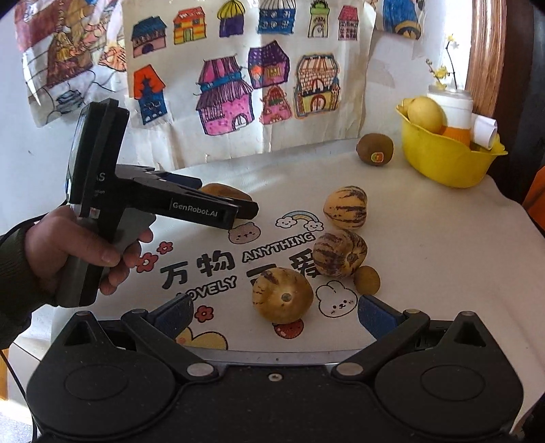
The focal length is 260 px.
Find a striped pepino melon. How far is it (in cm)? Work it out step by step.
Pixel: (281, 294)
Edges: (251, 296), (313, 296)
Apparent span = 313 - 251 = 62 px
Actual span ~ 5.1 cm
Distance = focal length * actual span / apparent span = 260 * 5.1 / 62 = 21.4 cm
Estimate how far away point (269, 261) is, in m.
0.27
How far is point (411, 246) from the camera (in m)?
0.28
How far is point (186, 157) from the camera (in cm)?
33.0
